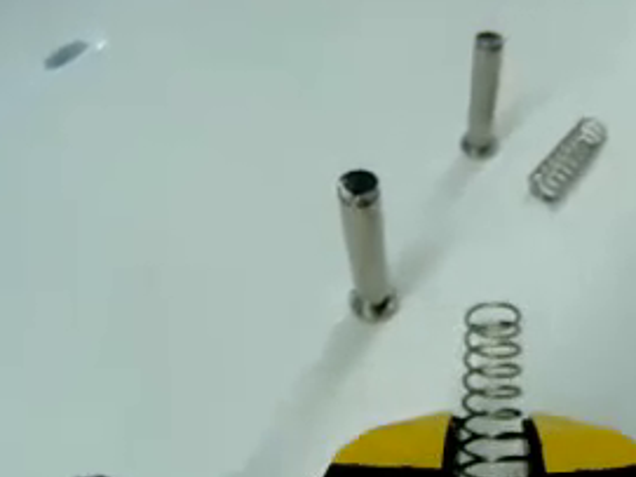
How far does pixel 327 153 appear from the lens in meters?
0.231

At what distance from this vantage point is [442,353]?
0.159 meters

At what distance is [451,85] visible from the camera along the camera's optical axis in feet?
0.836

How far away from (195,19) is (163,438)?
1.002 feet

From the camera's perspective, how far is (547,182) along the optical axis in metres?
0.190

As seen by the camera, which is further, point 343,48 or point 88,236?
point 343,48

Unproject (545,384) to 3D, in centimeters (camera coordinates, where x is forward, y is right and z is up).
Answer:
(14.4, 7.0, -4.9)

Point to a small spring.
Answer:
(491, 365)

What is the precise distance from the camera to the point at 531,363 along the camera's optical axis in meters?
0.150

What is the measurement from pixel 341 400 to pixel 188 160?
0.142 m

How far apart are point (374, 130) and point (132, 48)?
0.217 m

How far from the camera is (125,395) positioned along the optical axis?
0.166 m

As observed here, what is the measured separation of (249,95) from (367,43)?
3.28 inches

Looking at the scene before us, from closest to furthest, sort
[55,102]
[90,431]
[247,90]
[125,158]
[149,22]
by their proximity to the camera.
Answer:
[90,431], [125,158], [247,90], [55,102], [149,22]

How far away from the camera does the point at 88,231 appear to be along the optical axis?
0.724ft

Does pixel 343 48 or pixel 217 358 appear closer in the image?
pixel 217 358

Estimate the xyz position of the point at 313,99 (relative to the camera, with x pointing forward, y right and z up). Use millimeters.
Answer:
(261, -4, 73)

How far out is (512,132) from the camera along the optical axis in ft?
0.732
